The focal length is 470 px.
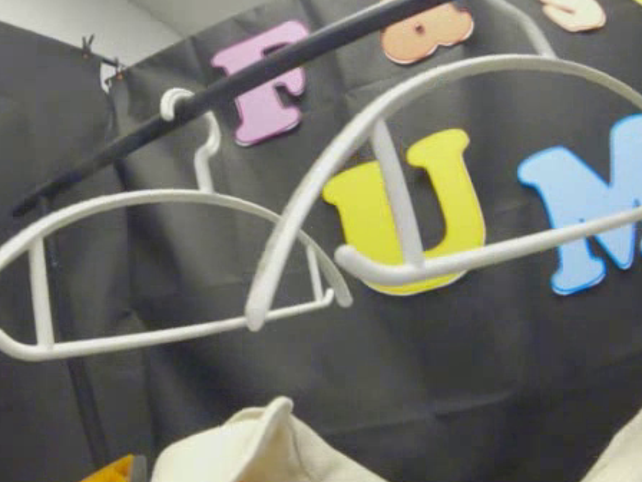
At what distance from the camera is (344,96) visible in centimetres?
98.3

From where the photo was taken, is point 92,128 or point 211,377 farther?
point 92,128

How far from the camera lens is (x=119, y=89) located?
1.204m

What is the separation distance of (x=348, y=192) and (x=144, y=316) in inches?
20.93

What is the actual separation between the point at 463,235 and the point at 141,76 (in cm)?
101.1

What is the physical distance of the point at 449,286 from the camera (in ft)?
2.695

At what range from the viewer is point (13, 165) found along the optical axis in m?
0.792

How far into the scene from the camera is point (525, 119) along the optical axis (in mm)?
807

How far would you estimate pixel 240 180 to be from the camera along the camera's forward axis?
103.0cm

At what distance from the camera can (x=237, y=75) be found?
293 millimetres

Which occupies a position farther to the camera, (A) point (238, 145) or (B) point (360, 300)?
(A) point (238, 145)

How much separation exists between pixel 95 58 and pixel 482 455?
5.109ft

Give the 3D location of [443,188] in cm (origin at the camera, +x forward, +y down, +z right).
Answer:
(85.1, -10.6, 23.9)

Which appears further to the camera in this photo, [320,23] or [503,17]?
[320,23]

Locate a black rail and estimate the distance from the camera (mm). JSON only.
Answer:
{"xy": [380, 23], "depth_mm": 258}

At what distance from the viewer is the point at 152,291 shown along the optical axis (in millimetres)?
943

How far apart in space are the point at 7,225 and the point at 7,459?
0.518 meters

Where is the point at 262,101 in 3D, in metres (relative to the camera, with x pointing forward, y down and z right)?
(1.041, -0.374, -0.122)
